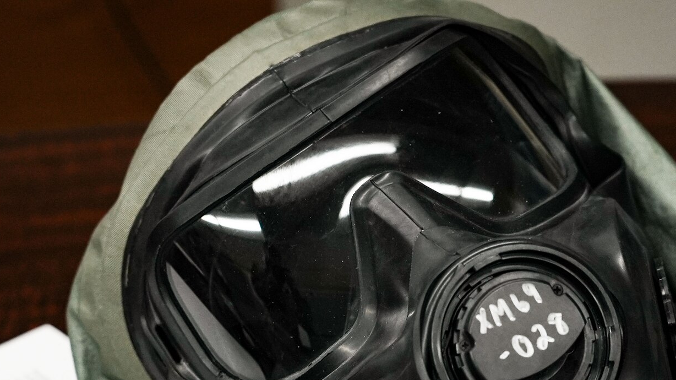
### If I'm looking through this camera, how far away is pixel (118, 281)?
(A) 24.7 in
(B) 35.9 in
A

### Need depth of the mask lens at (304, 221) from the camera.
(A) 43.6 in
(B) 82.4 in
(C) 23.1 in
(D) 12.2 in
C

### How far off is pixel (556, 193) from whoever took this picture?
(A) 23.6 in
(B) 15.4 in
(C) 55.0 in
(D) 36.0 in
A

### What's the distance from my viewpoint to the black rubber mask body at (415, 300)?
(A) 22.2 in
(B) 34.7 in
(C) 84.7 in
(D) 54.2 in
A

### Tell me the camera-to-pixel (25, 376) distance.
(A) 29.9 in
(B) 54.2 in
A

